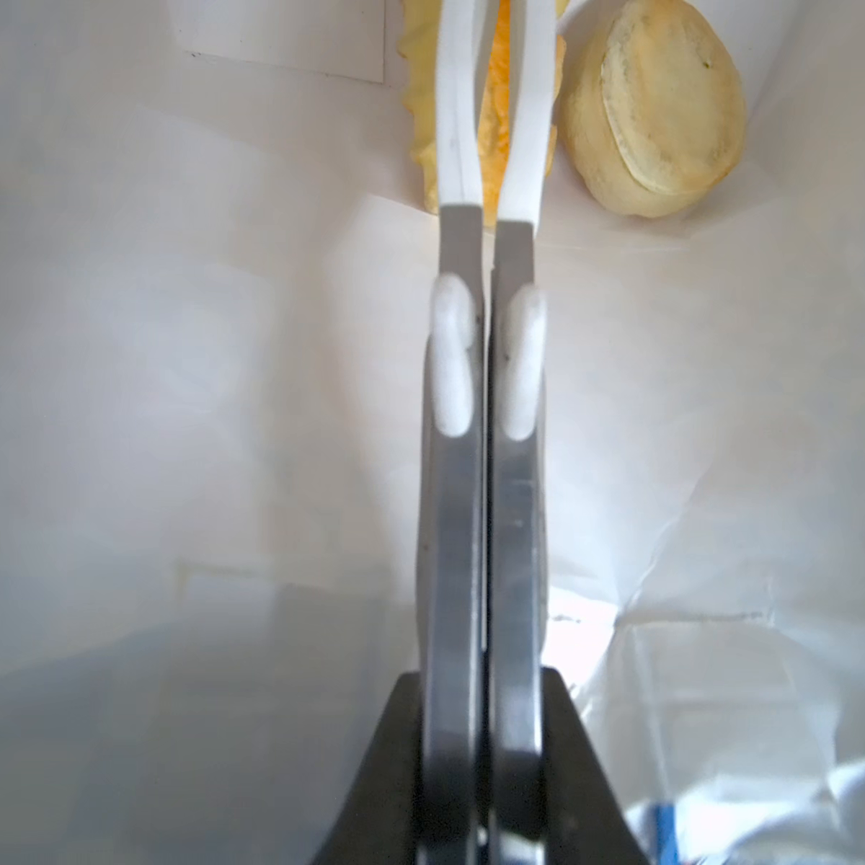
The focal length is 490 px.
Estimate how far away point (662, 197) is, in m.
0.224
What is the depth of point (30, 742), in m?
0.215
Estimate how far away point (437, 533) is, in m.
0.072
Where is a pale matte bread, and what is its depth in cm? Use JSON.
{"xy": [654, 109], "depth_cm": 21.3}
